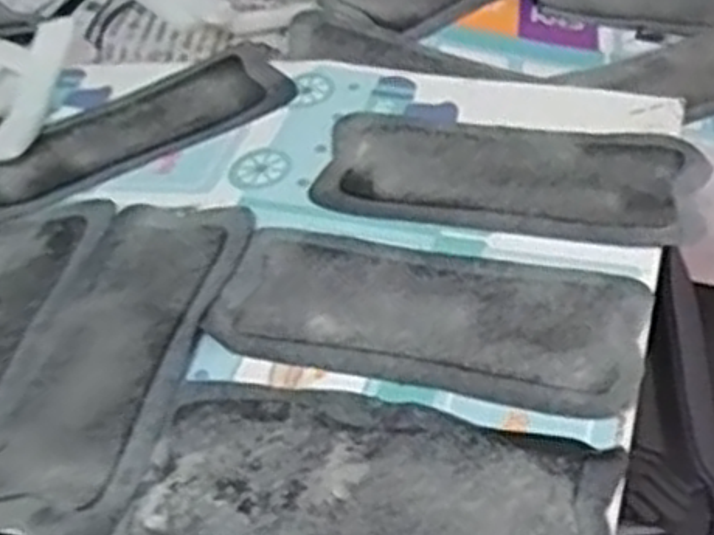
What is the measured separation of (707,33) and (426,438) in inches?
24.21

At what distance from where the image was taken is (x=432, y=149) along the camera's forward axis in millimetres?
657

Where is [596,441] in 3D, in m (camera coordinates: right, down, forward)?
(0.112, 0.082, 0.488)

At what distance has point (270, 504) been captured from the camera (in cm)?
47.3

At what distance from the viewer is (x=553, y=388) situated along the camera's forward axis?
0.514 metres

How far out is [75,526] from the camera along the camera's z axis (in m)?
0.488

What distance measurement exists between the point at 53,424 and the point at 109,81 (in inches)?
13.63

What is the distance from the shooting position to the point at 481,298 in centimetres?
56.0

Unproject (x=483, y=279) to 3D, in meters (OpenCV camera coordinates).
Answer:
(0.069, 0.007, 0.571)

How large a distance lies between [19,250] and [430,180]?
10.30 inches

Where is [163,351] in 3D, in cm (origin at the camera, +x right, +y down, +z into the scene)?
(-10.3, 4.5, 55.6)

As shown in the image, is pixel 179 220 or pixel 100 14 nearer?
pixel 179 220

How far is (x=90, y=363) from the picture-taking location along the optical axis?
0.564m

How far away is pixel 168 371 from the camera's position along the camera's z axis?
545 millimetres

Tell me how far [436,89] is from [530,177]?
0.398ft

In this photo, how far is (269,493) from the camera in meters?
0.476

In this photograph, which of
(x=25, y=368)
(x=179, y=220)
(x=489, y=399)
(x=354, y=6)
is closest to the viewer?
(x=489, y=399)

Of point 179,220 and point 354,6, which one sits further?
point 354,6

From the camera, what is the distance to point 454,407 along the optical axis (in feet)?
1.678

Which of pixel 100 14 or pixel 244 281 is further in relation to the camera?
pixel 100 14

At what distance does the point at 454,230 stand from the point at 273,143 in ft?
0.495

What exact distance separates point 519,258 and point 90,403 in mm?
246

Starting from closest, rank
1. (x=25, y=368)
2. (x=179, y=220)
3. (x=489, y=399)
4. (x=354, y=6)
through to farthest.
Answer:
(x=489, y=399) → (x=25, y=368) → (x=179, y=220) → (x=354, y=6)
